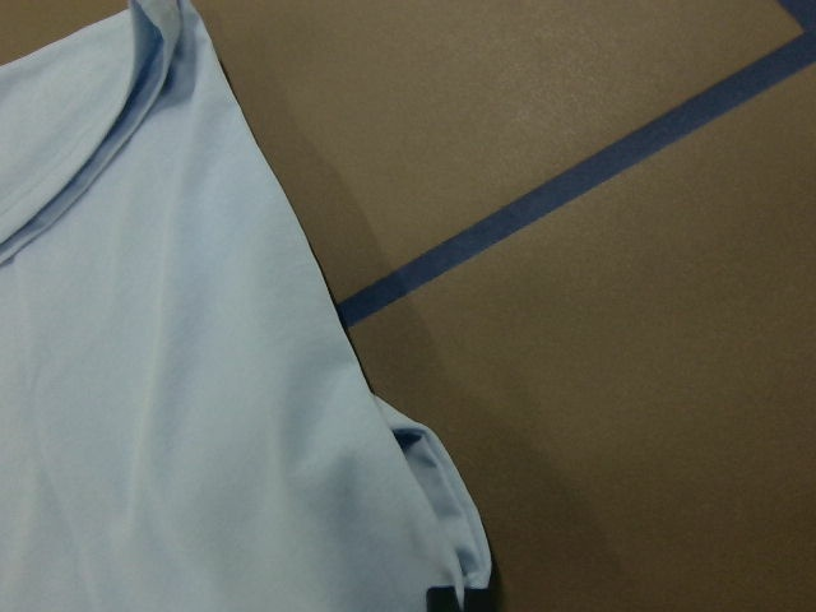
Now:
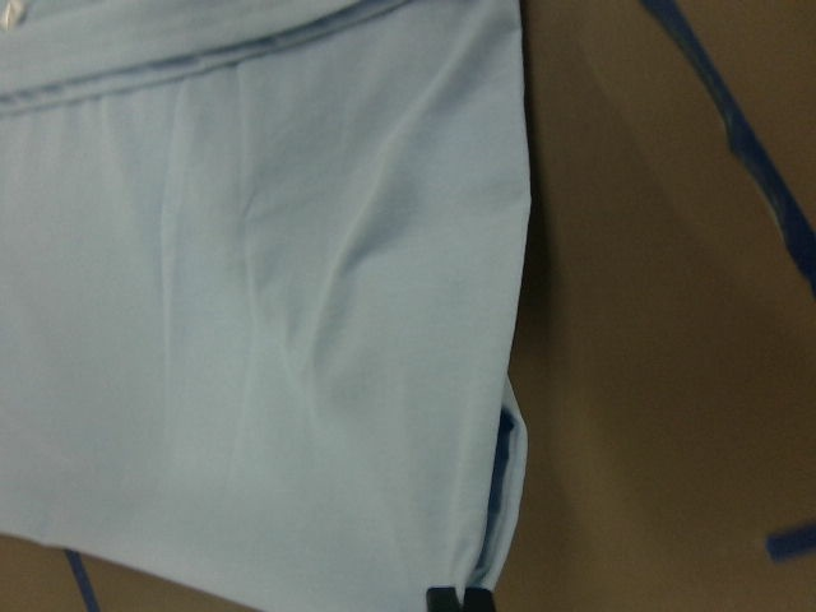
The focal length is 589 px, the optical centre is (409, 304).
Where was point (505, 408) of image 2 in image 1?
moved
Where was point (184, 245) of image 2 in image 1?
out of view
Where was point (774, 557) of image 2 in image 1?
out of view
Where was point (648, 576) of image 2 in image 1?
out of view
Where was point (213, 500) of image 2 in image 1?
out of view
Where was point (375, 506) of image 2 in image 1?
out of view
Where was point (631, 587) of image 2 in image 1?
out of view
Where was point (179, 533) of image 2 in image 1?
out of view
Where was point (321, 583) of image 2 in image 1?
out of view
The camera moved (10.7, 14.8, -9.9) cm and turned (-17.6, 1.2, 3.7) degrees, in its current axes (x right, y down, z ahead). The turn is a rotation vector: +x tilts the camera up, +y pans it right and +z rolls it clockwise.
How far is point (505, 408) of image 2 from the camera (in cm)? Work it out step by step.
Same point in image 1: it moved, so can't triangulate
Estimated depth ≈ 20.2 cm
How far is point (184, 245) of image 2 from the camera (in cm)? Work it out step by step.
Same point in image 1: out of view, so can't triangulate
Estimated depth ≈ 29.9 cm
